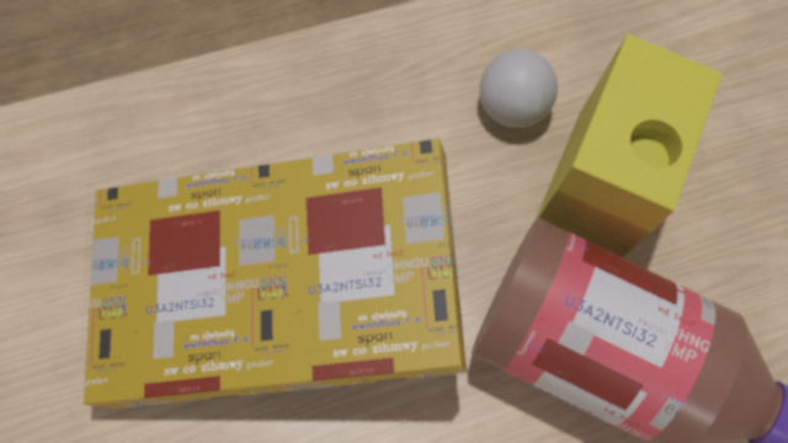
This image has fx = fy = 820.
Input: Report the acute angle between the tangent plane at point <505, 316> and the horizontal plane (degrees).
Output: Approximately 38 deg.
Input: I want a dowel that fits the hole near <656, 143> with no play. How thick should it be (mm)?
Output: Approximately 23 mm.
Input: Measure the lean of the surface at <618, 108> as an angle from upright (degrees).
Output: Approximately 90 deg.
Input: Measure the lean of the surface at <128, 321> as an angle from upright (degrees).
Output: Approximately 74 deg.
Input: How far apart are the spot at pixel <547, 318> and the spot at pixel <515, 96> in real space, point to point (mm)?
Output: Approximately 122 mm.
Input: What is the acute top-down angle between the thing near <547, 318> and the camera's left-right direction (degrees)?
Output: Approximately 26 deg.
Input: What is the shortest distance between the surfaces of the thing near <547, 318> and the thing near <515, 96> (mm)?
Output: Approximately 59 mm.
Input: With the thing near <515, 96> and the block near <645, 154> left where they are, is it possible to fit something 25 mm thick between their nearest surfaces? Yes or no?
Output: No.
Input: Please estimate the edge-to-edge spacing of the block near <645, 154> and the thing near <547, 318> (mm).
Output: Approximately 13 mm.
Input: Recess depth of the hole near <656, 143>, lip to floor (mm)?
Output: Approximately 15 mm.
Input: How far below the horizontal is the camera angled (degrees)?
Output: Approximately 70 deg.
